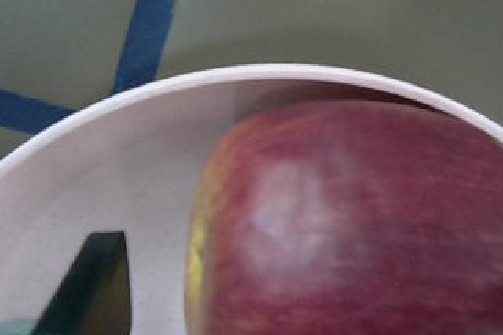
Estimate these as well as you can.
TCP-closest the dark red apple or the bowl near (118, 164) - the dark red apple
